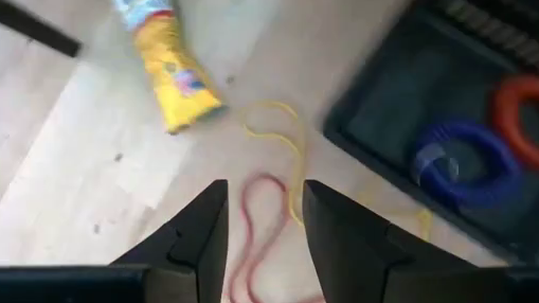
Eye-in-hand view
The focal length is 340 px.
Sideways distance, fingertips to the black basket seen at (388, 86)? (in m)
Right 0.079 m
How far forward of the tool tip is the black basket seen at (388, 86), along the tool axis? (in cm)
9.7 cm
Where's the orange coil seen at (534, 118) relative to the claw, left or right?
Right
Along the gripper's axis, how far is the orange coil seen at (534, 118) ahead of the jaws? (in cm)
8.0 cm
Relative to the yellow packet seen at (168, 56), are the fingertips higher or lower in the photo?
Lower
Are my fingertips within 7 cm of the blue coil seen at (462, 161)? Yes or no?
No
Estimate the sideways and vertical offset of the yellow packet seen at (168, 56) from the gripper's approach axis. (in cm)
Left 4.4 cm, up 3.0 cm
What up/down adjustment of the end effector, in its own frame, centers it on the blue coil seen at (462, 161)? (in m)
Down 0.025 m
